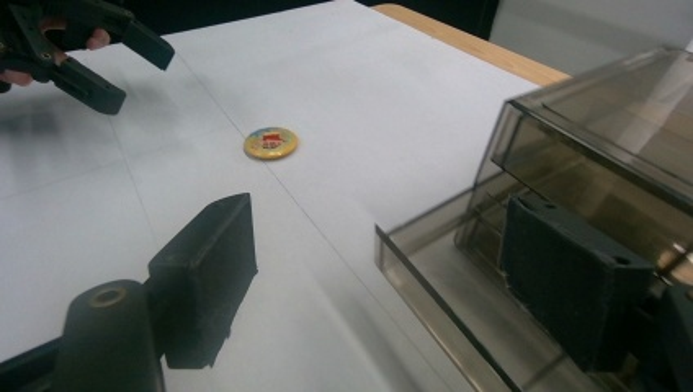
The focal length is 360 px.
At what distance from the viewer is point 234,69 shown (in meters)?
0.39

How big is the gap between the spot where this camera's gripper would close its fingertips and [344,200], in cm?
14.3

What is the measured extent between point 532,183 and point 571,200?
18mm

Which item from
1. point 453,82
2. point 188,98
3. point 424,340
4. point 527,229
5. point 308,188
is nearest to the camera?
point 527,229

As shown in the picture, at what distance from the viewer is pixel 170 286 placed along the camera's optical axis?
6.5 centimetres

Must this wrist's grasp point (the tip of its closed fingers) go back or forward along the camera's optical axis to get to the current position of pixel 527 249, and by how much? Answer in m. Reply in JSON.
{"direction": "back", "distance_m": 0.026}

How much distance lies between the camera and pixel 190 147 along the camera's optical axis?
29.5 centimetres

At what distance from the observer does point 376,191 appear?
262 millimetres

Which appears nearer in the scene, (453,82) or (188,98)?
(188,98)

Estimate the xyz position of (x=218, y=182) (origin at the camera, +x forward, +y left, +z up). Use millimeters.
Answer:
(266, 96, 10)

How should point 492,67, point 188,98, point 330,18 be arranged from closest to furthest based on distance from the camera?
point 188,98
point 492,67
point 330,18

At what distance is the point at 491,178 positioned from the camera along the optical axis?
0.17m

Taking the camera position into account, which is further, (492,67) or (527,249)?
(492,67)

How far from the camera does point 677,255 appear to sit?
0.390 ft

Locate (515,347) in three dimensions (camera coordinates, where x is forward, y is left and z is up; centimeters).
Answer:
(18.2, -8.8, -7.8)

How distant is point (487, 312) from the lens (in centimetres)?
19.5

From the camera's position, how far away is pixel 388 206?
0.25 m

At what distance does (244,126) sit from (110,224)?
0.437ft

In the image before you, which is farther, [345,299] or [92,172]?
[92,172]

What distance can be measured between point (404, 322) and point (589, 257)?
5.31 inches

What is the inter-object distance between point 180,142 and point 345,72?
7.50 inches

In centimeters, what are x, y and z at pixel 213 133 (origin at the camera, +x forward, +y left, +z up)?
(31.0, 11.6, 5.5)

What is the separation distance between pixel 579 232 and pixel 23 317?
25.7 cm

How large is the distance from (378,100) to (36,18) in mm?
267

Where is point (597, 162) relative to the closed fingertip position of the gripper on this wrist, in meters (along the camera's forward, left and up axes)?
(0.018, -0.084, 0.019)

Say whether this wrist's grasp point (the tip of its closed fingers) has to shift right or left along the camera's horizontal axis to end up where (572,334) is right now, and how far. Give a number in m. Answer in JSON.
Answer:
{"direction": "right", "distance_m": 0.039}

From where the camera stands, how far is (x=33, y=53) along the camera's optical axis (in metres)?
0.22
